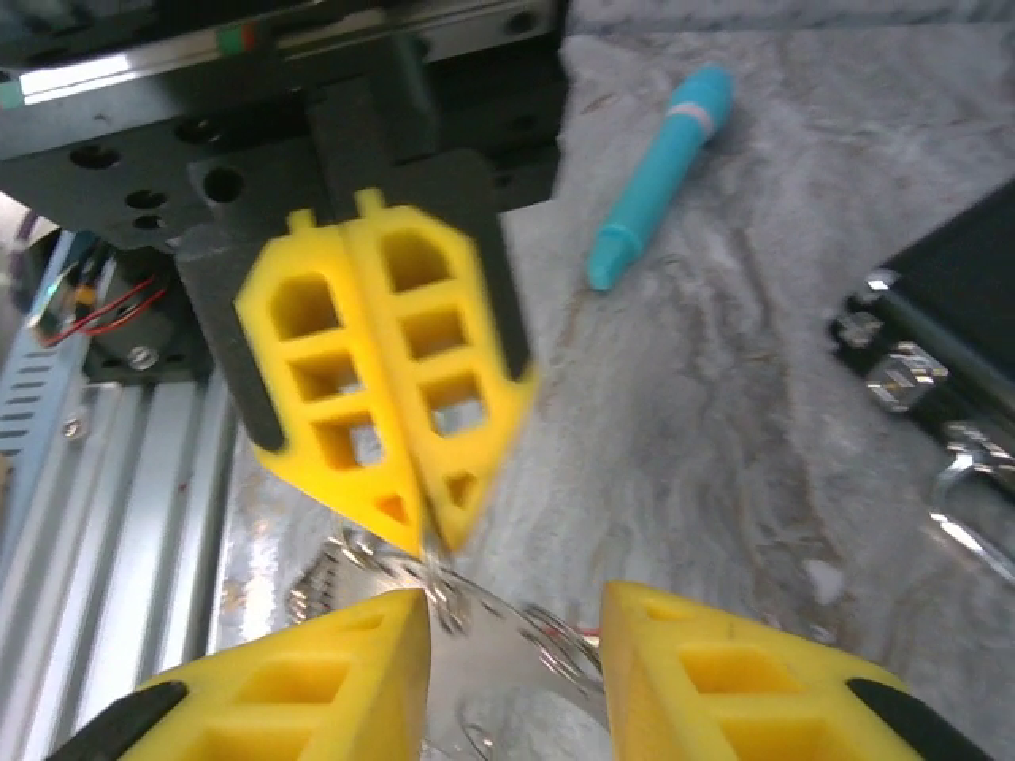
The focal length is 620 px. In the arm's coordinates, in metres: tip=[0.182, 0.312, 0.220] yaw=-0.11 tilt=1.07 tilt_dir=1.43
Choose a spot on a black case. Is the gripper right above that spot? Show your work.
Black case: pixel (925, 332)
Spot straight below the gripper: (488, 752)
Error right in the image ≈ 0.222 m
Error up in the image ≈ 0.177 m
Image right, in the arm's axes = (cos(yaw), sin(yaw)) = (cos(-0.11), sin(-0.11)) = (0.994, -0.110)
Image up, in the arm's axes = (-sin(yaw), cos(yaw)) = (0.110, 0.994)
Move = error right × image right + error up × image up = 0.222 × (0.994, -0.110) + 0.177 × (0.110, 0.994) = (0.240, 0.152) m
Target = tip + move = (0.182, 0.312) + (0.240, 0.152) = (0.422, 0.464) m
Distance to move = √(0.240² + 0.152²) = 0.284 m
Lined up (within 0.02 m)? 0.284 ≥ 0.02, so no
